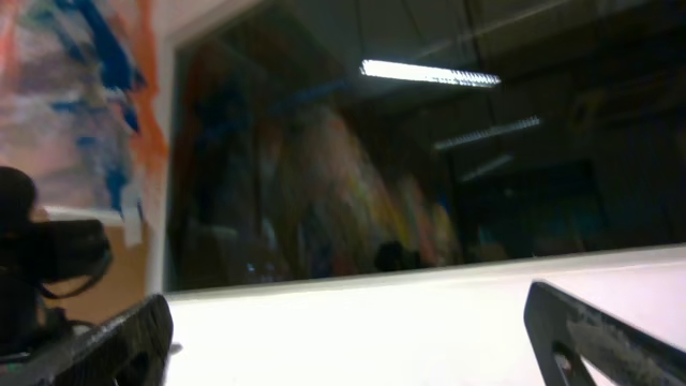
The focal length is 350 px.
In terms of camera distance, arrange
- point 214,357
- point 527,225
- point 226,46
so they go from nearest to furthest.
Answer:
point 527,225 < point 214,357 < point 226,46

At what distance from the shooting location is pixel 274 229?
1074mm

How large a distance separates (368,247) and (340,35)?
2.207ft

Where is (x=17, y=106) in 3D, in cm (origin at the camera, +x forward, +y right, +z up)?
(94.4, -88.3, 23.2)

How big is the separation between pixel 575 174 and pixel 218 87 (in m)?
1.203

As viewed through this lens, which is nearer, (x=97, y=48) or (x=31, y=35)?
(x=31, y=35)

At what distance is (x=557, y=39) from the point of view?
0.763 metres

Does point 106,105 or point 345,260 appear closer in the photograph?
point 345,260

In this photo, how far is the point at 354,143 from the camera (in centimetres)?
99.8

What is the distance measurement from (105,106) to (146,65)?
0.245m

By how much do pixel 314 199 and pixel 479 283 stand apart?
532mm

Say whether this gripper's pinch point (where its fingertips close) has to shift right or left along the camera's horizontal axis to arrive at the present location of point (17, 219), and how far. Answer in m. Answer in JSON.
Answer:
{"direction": "left", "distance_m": 0.326}

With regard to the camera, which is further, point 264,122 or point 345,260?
point 264,122

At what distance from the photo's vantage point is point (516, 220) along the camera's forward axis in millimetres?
721

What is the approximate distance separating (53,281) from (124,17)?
1208mm

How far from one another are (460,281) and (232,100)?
3.366 feet

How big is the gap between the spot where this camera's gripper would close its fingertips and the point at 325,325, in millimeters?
716

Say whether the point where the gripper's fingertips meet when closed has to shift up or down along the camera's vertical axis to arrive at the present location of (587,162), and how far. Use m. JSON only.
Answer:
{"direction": "up", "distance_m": 0.092}

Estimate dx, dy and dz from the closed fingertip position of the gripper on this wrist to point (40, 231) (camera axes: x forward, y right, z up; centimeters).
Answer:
(27.5, -32.2, -0.8)

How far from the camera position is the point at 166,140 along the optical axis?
4.153 ft

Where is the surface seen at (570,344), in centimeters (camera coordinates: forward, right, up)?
(7.7, 5.2, -3.4)

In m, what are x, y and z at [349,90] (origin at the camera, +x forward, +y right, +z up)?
(1.043, 0.030, 0.302)

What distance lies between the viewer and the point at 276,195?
1.101 m

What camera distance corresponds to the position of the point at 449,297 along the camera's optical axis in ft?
2.136

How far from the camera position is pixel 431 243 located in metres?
0.809

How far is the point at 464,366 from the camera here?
610mm

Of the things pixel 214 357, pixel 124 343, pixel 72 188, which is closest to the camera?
pixel 124 343
